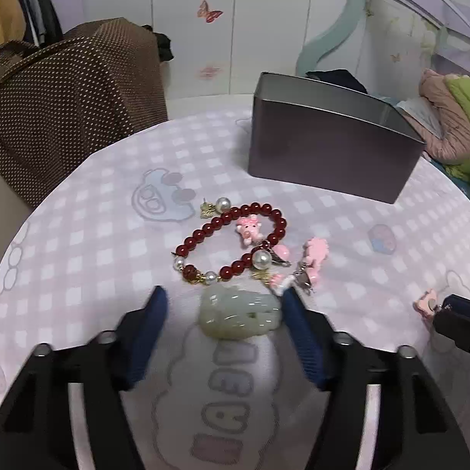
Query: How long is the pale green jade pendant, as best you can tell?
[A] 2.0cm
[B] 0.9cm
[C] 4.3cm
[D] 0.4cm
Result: C
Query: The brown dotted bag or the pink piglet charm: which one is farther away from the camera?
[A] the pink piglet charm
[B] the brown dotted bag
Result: B
